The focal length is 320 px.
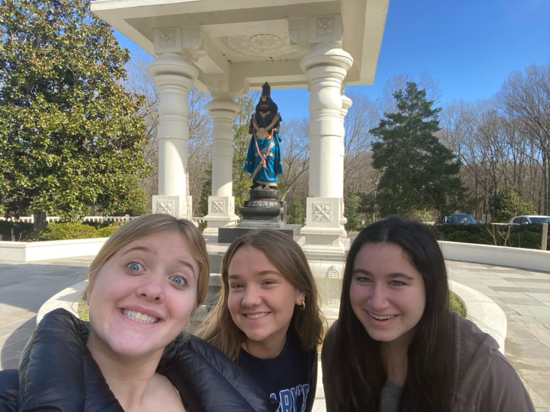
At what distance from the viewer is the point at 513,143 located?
89.1ft

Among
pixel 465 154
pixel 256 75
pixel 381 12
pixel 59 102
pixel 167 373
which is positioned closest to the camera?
pixel 167 373

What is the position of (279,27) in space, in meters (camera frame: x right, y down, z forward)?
(0.09, -3.43, 6.18)

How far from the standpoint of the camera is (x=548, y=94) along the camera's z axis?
21.9m

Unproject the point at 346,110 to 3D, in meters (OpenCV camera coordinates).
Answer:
(1.85, -2.49, 8.38)

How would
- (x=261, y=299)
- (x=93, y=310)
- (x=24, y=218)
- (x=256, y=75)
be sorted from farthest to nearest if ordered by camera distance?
(x=24, y=218) → (x=256, y=75) → (x=261, y=299) → (x=93, y=310)

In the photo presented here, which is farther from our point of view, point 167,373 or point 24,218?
point 24,218

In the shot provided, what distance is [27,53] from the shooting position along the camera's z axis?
436 inches

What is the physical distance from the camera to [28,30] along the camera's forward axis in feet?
37.7

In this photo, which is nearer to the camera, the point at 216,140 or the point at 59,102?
the point at 216,140

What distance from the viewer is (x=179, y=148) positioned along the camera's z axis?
6160mm

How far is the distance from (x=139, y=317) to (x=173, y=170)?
5.50m

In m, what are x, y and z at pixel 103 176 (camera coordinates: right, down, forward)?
(-6.48, -1.13, 12.20)

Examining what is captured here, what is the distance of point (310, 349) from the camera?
5.90ft

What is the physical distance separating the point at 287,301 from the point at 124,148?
1324 cm

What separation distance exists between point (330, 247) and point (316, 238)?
0.30m

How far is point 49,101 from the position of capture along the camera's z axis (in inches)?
467

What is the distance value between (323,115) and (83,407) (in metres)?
5.29

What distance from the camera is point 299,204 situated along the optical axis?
19.8 meters

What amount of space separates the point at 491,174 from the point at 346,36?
26.6 meters

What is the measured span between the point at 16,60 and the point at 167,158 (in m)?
9.44

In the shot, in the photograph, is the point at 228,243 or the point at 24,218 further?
the point at 24,218

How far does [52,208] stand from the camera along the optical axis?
1135 centimetres
